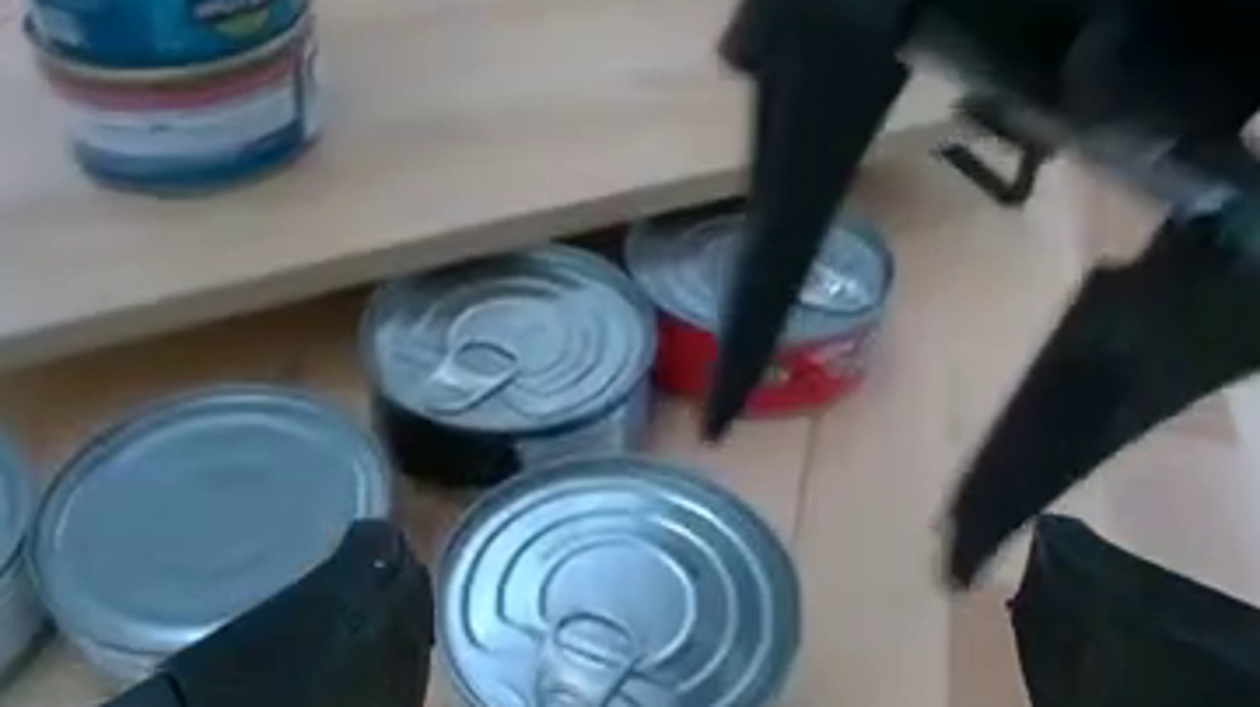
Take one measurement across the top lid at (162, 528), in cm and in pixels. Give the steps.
Physical size ≈ 8.5 cm
Opposite edges: (43, 600), (349, 417)
Size in pixels = √((349 - 43)² + (600 - 417)²) = 357 px
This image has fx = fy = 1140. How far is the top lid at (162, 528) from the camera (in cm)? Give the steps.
Distance from the camera = focal length · physical size / size in pixels = 1140 · 8.5 / 357 = 27.1 cm
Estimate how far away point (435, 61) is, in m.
0.42
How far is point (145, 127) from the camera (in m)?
0.33
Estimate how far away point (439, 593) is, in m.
0.26
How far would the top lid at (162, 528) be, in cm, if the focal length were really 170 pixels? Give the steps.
Distance from the camera = focal length · physical size / size in pixels = 170 · 8.5 / 357 = 4.0 cm
